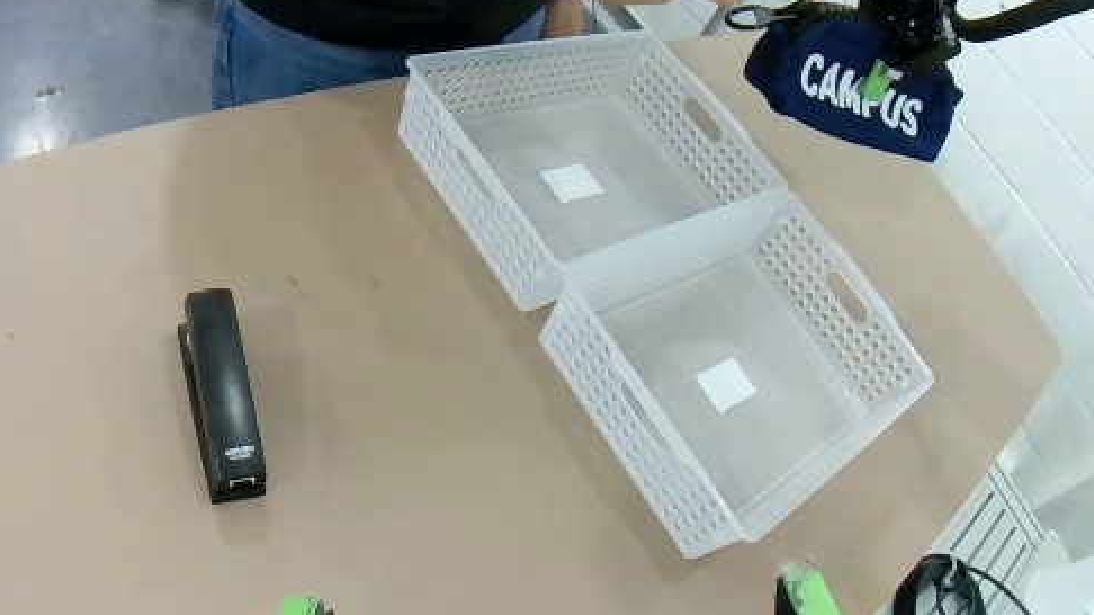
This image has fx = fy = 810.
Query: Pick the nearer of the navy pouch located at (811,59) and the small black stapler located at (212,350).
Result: the small black stapler
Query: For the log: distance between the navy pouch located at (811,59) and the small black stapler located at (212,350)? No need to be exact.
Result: 46 centimetres
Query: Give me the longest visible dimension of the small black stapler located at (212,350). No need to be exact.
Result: 12 centimetres
